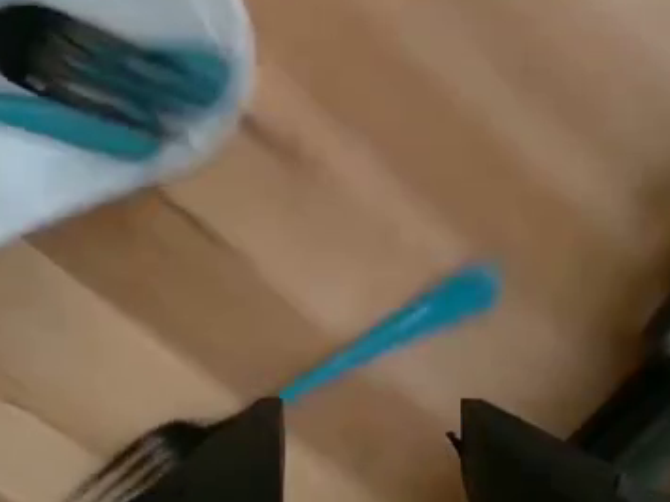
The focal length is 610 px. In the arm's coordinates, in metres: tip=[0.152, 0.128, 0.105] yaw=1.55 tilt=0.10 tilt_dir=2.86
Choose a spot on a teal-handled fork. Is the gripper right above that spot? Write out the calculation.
Teal-handled fork: pixel (293, 384)
Going straight down, the gripper lands at: (341, 279)
Error right in the image ~ -0.018 m
Error up in the image ~ -0.041 m
Image right, in the arm's axes = (cos(yaw), sin(yaw)) = (cos(1.55), sin(1.55)) = (0.021, 1.000)
Image up, in the arm's axes = (-sin(yaw), cos(yaw)) = (-1.000, 0.021)
Move = error right * image right + error up * image up = -0.018 * (0.021, 1.000) + (-0.041) * (-1.000, 0.021) = (0.041, -0.019) m
New position = tip + move = (0.152, 0.128) + (0.041, -0.019) = (0.193, 0.109) m
Distance to move = sqrt(0.041**2 + (-0.019)**2) = 0.045 m
Lined up (within 0.02 m)? 0.045 >= 0.02, so no
